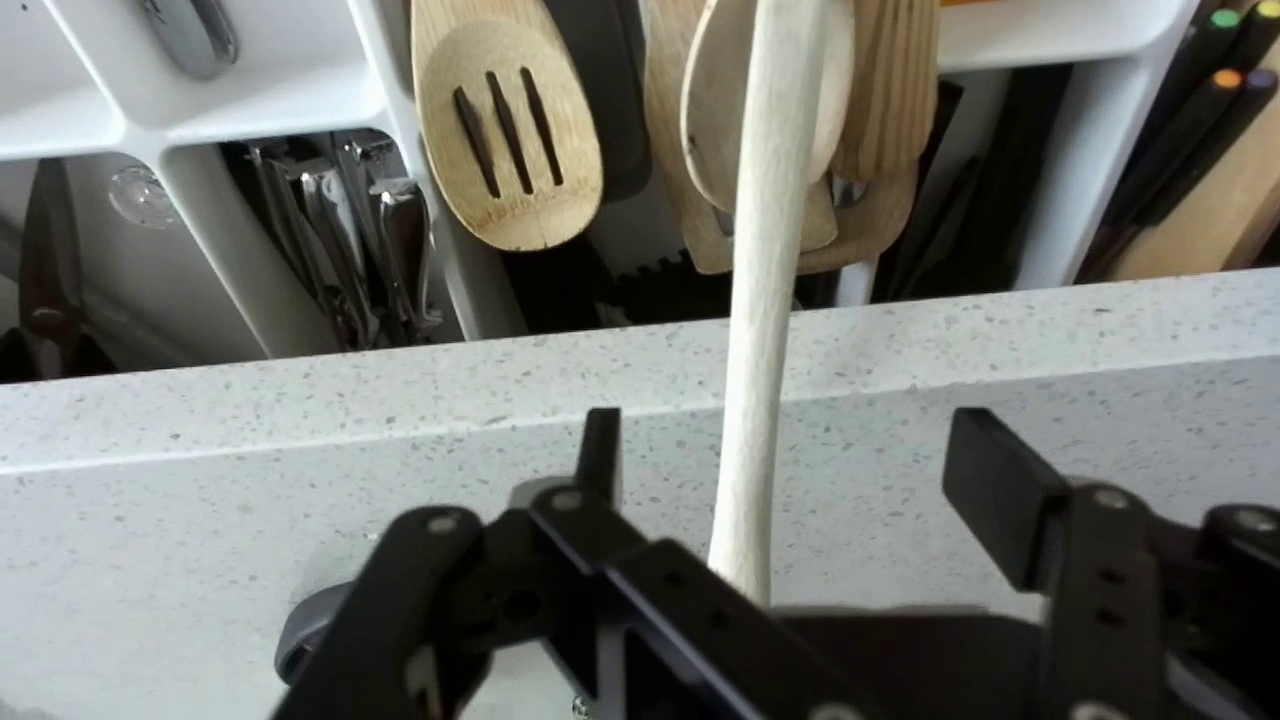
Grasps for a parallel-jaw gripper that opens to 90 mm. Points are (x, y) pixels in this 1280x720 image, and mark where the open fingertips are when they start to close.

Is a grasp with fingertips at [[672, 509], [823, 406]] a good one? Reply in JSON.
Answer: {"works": false, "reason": "slips"}

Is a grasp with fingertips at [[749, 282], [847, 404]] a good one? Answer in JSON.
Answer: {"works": false, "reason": "slips"}

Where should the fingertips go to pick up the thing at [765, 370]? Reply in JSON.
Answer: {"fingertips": [[685, 431], [813, 439]]}

